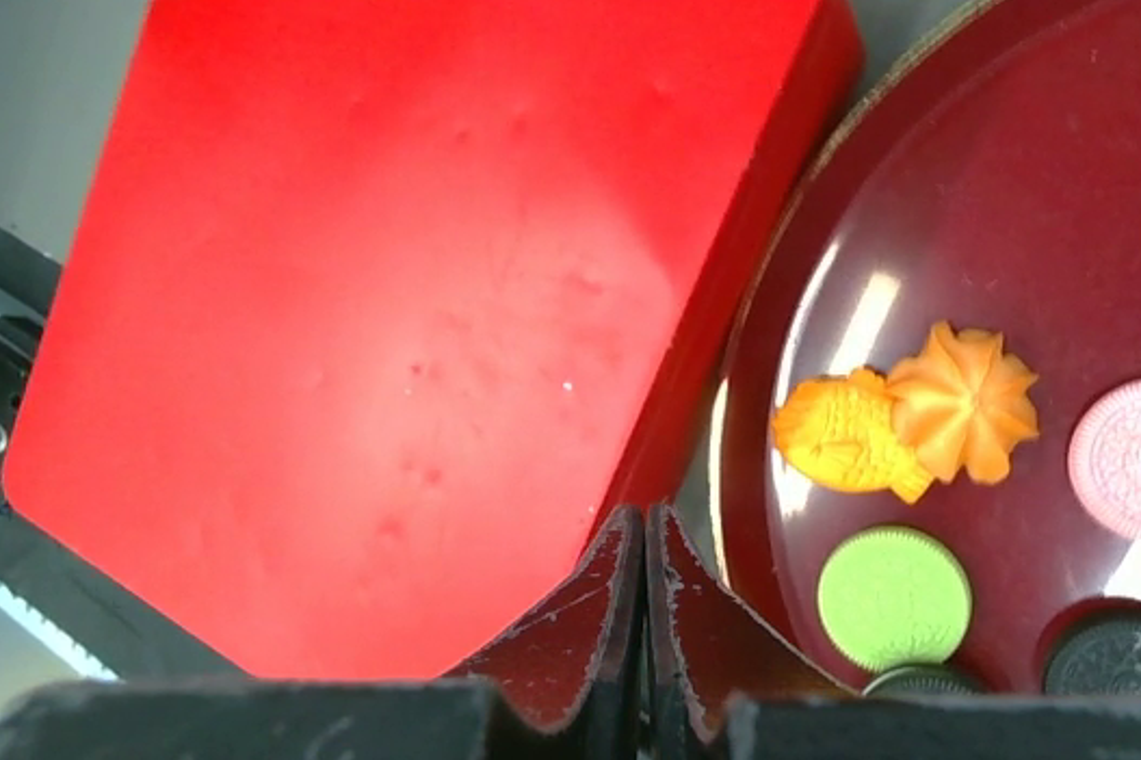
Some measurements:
Point to a black disc, then give the depth in cm.
[1133, 657], 22.7 cm
Range to the orange flower?
Roughly 23.0 cm from the viewpoint.
